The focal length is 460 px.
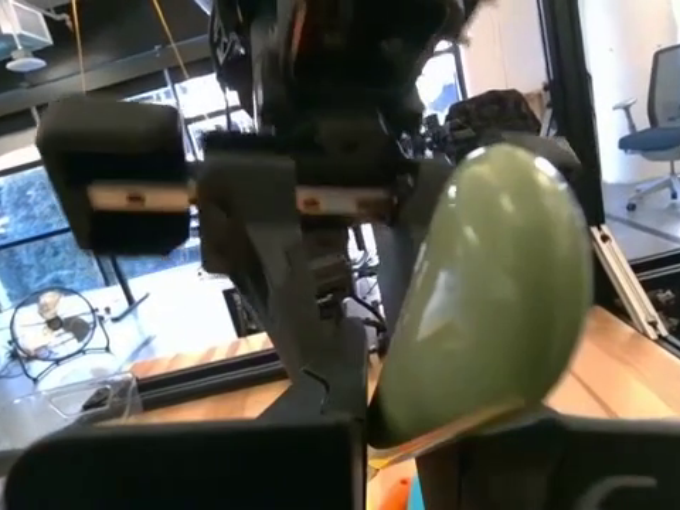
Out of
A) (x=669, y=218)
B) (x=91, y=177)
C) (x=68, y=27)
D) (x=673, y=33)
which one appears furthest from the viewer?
(x=68, y=27)

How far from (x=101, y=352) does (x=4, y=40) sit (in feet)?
8.981

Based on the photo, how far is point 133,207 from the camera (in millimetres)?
163

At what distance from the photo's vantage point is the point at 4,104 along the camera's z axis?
4114mm

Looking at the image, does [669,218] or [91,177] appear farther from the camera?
[669,218]

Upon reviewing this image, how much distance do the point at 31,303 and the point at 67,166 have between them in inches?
162.48

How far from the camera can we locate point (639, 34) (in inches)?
138.79

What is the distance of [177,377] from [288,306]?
62.4cm

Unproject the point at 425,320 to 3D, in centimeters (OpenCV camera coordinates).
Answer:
(1.2, 0.9, 6.5)

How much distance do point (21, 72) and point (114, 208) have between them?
5.058 meters

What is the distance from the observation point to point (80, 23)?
4072 millimetres

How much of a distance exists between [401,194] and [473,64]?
4013mm

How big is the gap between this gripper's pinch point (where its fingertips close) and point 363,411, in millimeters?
48

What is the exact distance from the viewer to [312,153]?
0.543ft

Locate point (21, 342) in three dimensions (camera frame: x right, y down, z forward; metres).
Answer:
(-2.405, 0.659, 3.460)

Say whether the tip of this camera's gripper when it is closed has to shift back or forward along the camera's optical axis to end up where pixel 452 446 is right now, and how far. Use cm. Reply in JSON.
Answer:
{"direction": "back", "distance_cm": 4.7}

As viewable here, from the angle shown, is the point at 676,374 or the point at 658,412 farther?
the point at 676,374

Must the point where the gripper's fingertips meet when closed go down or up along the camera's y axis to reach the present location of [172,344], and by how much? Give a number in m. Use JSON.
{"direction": "down", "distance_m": 0.586}

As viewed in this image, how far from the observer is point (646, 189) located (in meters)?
3.570

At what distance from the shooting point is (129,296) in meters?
4.154

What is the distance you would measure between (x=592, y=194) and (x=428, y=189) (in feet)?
1.657

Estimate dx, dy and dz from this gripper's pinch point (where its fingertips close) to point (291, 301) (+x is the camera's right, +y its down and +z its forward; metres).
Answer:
(-0.026, -0.007, 0.026)

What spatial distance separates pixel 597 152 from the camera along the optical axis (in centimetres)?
56.0

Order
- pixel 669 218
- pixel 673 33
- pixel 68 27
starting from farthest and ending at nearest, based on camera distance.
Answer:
pixel 68 27, pixel 673 33, pixel 669 218

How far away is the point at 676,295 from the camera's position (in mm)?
594

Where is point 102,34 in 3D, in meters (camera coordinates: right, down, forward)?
(-2.109, -1.958, 4.087)
